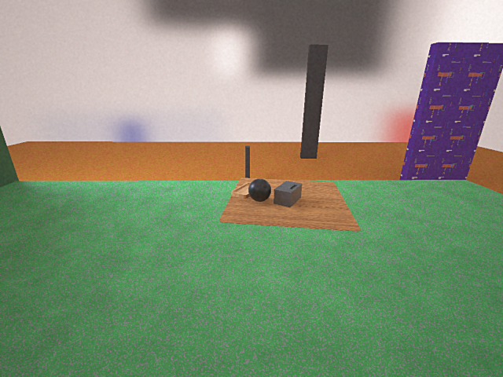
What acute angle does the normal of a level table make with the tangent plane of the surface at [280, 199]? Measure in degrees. 0
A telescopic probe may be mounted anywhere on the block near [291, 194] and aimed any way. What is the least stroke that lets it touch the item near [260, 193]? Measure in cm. 1.1
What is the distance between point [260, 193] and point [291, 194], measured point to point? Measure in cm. 8.9
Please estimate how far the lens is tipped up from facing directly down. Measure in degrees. 69
